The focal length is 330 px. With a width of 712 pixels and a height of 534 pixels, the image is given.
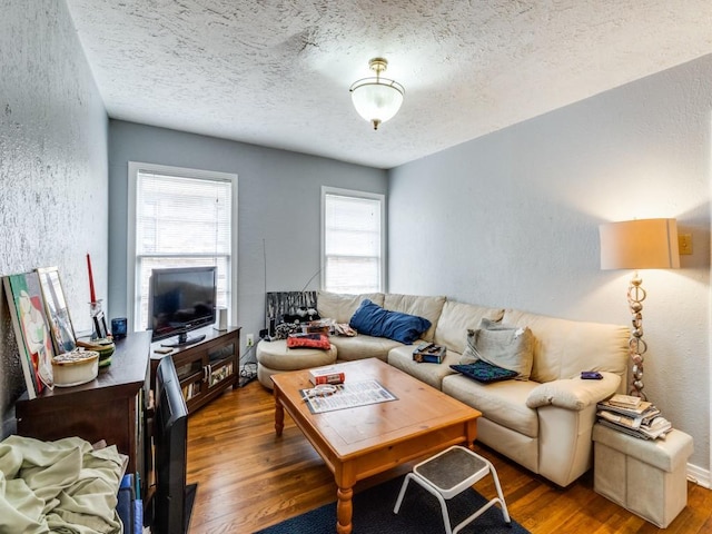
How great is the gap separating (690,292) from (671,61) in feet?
4.80

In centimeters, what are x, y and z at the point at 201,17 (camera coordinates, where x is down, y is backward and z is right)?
(-135, -179, -83)

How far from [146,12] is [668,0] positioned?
2.64 m

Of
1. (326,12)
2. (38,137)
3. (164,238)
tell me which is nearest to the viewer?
(38,137)

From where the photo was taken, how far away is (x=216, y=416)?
2811 millimetres

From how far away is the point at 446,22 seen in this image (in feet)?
5.92

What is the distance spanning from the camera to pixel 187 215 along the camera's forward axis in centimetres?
350

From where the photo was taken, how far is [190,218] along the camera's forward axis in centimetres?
351

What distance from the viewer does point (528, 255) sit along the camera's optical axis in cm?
304

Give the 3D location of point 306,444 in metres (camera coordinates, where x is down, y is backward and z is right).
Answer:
(1.29, -2.42, -0.36)

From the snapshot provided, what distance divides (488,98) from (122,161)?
3.33 meters

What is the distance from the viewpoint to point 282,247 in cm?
405

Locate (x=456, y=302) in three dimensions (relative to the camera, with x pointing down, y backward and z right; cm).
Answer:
(40, -377, 114)

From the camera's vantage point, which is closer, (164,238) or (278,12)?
(278,12)

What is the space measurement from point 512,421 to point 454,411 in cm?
46

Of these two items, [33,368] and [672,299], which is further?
[672,299]

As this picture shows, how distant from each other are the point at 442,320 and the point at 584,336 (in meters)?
1.41

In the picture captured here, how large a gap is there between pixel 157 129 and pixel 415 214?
120 inches

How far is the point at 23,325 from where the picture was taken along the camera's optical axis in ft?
3.44

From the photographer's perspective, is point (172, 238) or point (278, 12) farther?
point (172, 238)

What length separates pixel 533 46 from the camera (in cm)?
200

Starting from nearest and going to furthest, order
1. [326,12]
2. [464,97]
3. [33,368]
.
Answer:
[33,368], [326,12], [464,97]

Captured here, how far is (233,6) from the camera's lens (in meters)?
1.71
